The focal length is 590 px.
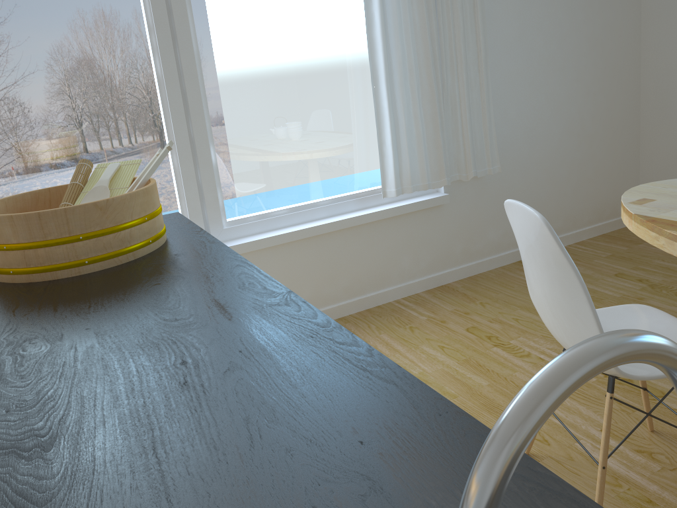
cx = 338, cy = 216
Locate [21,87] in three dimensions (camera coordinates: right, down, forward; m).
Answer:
(-1.30, -0.53, 2.40)

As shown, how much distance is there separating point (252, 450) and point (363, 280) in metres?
2.68

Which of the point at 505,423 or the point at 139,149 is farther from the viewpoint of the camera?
the point at 139,149

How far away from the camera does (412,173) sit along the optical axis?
3.09 metres

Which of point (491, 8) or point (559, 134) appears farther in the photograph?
point (559, 134)

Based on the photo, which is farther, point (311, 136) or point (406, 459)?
point (311, 136)

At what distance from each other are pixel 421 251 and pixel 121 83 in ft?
5.93

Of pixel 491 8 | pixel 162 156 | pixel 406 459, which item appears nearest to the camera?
pixel 406 459

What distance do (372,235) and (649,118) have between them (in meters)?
2.23

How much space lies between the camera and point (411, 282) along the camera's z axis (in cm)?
335

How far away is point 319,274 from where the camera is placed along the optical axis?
3074 mm

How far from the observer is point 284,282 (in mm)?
2989

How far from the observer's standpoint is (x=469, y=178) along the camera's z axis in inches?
129

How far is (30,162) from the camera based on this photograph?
2.46m

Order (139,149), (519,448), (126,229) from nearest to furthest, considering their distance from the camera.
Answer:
(519,448) → (126,229) → (139,149)

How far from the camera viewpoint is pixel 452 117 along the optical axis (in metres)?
3.21

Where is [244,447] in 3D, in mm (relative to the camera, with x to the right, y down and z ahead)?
(-87, 214, 545)

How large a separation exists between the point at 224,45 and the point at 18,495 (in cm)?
248

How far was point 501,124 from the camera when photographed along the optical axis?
3478mm

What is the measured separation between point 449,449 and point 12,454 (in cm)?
43

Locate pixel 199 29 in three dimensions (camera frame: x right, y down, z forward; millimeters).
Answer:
(-639, -861, 2685)

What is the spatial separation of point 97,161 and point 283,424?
2.29 m

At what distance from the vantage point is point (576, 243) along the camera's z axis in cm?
392
